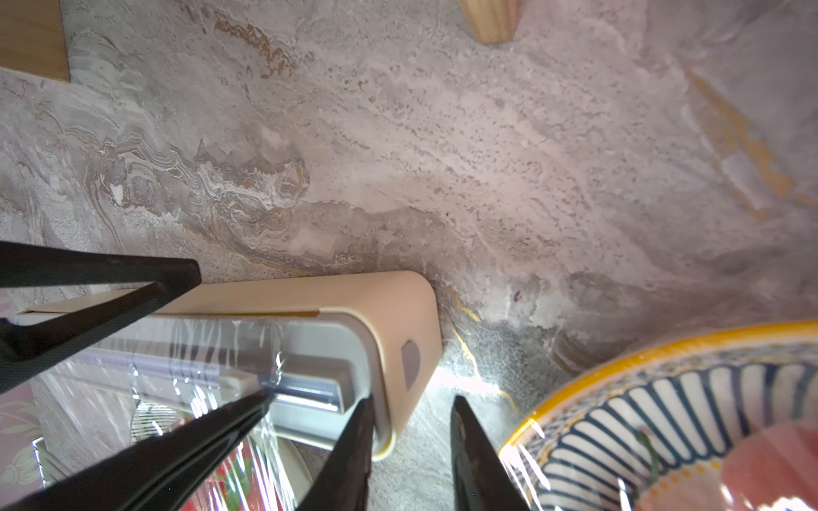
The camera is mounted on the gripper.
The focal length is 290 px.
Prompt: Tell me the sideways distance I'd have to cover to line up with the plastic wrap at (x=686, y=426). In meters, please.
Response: 0.100 meters right

